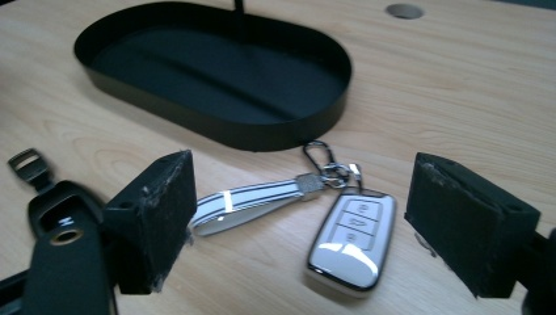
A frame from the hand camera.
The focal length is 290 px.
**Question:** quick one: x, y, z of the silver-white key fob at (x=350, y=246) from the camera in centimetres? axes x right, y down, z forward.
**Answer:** (4.0, 4.9, 15.7)

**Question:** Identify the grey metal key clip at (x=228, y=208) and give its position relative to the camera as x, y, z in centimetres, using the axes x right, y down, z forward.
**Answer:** (-2.9, 3.1, 17.2)

